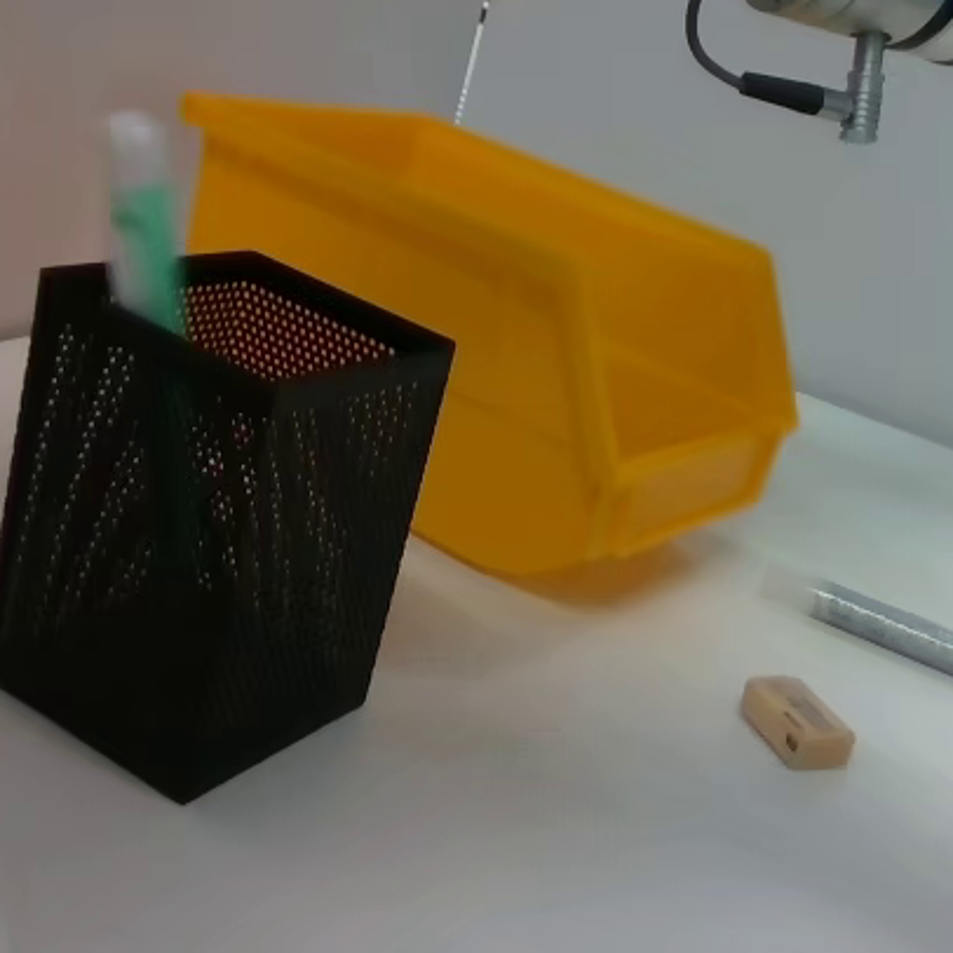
<question>When the yellow trash can at (477, 224) and the small tan eraser at (785, 712) are slid together sideways, which edge of the small tan eraser at (785, 712) makes contact, left or right?</question>
<answer>left</answer>
<question>Suppose an object were set at the exact midpoint of the small tan eraser at (785, 712) and the yellow trash can at (477, 224). Would it show up left of the small tan eraser at (785, 712) in the image?</question>
<answer>yes</answer>
<question>If the left arm grips the pen holder at (210, 501) across its width and the right arm grips the small tan eraser at (785, 712) the same way, which arm's gripper is open narrower, left arm or right arm?</question>
<answer>right arm</answer>
<question>Looking from the bottom of the picture upward, is the yellow trash can at (477, 224) seen later than the small tan eraser at (785, 712)?</question>
<answer>yes</answer>
